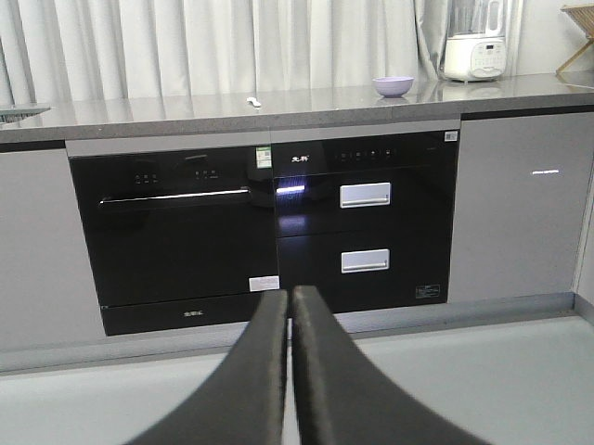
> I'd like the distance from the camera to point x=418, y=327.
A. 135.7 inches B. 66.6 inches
B. 66.6 inches
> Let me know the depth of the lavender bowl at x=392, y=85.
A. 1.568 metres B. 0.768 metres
A. 1.568 metres
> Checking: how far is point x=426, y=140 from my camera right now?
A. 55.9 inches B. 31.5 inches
A. 55.9 inches
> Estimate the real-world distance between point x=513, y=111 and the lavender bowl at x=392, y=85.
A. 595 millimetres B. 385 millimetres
B. 385 millimetres
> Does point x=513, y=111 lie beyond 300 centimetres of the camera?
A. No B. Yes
A. No
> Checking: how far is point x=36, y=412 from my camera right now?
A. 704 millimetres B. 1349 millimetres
B. 1349 millimetres
